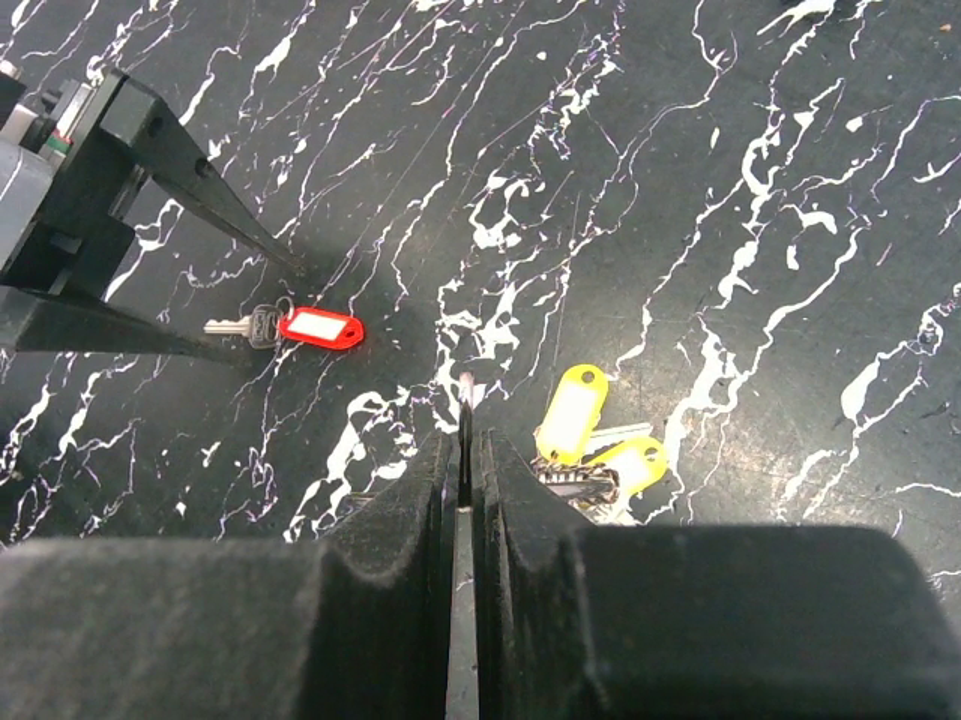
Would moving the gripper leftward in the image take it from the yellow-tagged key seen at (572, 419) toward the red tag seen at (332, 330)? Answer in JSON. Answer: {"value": "yes"}
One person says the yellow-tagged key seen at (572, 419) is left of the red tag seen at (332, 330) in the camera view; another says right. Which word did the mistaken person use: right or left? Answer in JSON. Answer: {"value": "left"}
